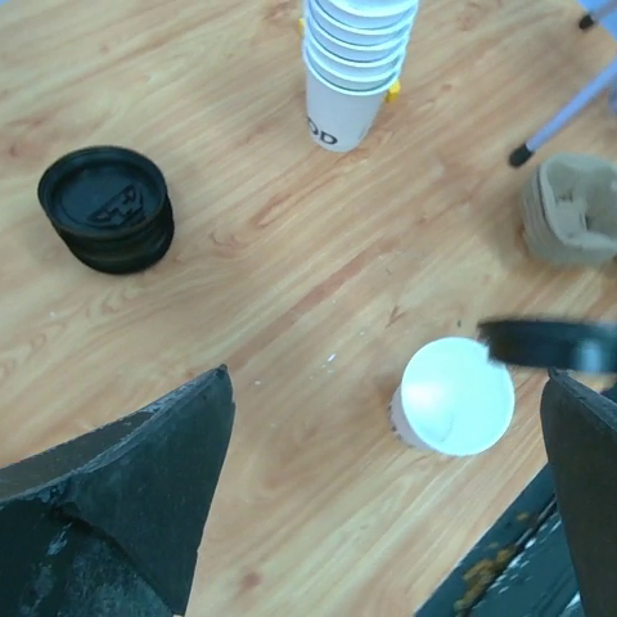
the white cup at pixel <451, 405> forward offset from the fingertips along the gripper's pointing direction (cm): 18.1
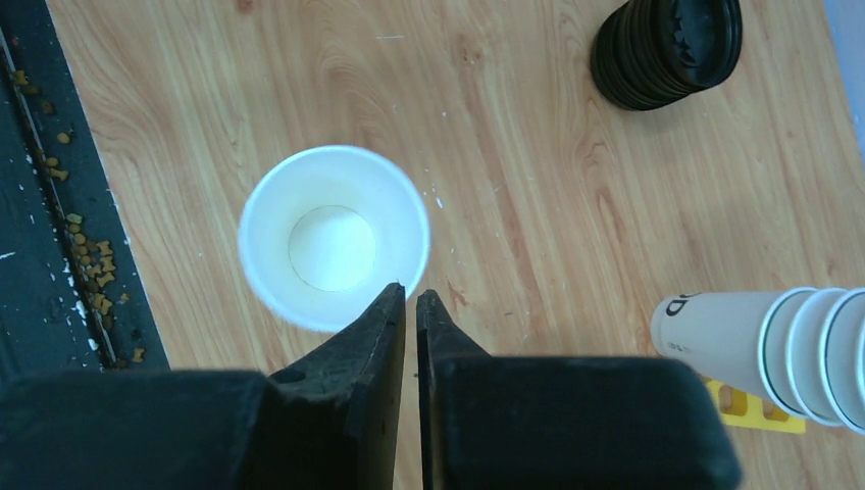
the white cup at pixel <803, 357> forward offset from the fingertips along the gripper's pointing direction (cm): 3.5
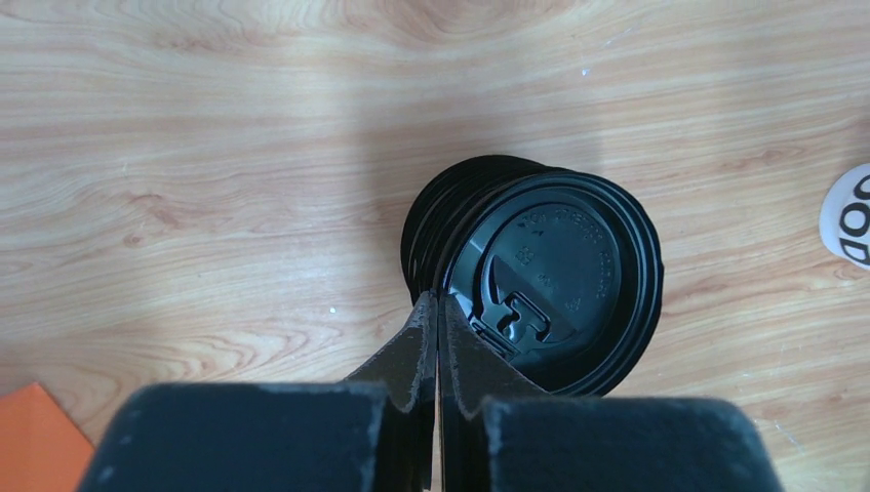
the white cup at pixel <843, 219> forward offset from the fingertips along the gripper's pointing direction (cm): 9.6
